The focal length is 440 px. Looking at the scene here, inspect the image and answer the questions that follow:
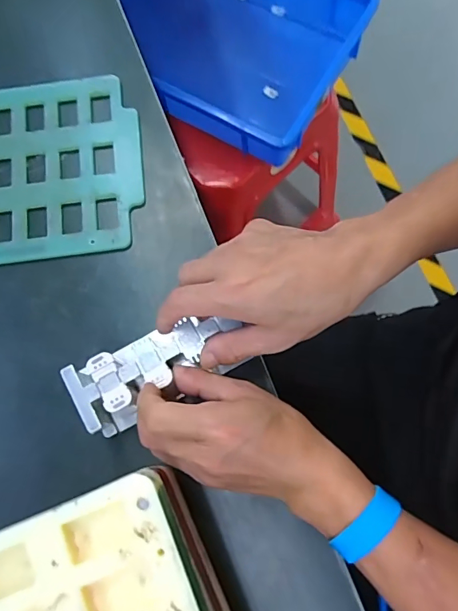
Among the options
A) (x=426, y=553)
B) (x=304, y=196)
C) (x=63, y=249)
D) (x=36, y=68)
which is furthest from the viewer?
(x=304, y=196)

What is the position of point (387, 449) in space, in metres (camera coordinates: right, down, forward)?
(0.148, 0.135, 0.399)

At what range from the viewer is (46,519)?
0.734 ft

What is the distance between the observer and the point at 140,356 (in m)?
0.327

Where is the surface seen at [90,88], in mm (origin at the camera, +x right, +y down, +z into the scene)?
(-133, -204, 449)

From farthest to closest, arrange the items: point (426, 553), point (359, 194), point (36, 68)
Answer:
point (359, 194)
point (36, 68)
point (426, 553)

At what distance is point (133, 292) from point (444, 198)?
0.248m

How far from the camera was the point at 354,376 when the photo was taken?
432 mm

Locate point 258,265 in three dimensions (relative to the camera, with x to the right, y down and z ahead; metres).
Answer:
(0.019, -0.025, 0.293)

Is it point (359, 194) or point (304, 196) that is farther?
point (359, 194)

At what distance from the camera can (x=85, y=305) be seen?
38.3cm

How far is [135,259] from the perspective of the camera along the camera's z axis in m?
0.397

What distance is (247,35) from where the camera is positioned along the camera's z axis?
0.777m

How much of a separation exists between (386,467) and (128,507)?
0.265 meters

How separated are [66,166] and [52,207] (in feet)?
0.140

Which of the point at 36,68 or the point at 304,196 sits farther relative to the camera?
the point at 304,196

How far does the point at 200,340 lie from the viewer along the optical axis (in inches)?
12.90

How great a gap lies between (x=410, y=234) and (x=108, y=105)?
1.024 feet

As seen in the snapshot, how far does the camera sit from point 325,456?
11.45 inches

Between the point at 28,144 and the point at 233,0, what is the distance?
1.783 feet

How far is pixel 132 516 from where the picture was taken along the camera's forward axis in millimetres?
221

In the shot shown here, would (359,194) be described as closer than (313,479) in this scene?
No

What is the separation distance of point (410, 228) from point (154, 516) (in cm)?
23.5
